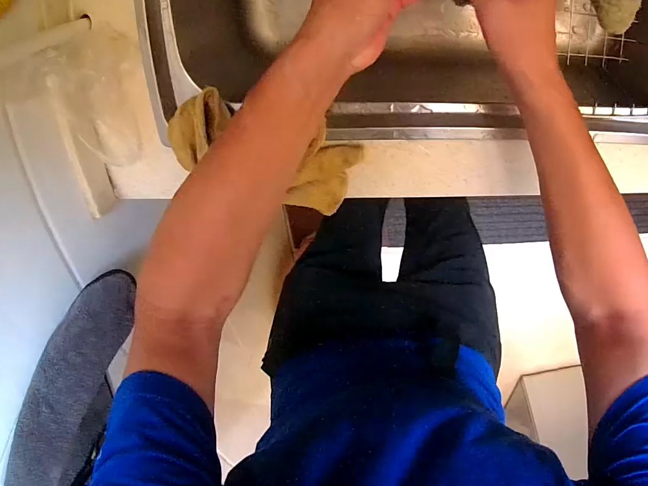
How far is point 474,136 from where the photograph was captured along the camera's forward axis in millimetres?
358

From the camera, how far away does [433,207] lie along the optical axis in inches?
24.72

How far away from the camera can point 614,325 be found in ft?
0.834

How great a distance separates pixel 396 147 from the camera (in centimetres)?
38.3

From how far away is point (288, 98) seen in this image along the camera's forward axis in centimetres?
24.8

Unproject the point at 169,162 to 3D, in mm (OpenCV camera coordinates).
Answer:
(-195, -92, 440)

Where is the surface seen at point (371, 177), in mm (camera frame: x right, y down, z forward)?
(51, -71, 409)

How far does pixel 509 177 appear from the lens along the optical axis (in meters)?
0.386

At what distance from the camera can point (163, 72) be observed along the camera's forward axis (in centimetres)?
36.1

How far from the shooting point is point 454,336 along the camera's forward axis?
1.557ft

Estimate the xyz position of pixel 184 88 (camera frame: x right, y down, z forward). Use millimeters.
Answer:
(-162, -162, 379)

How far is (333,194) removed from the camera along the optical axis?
16.36 inches
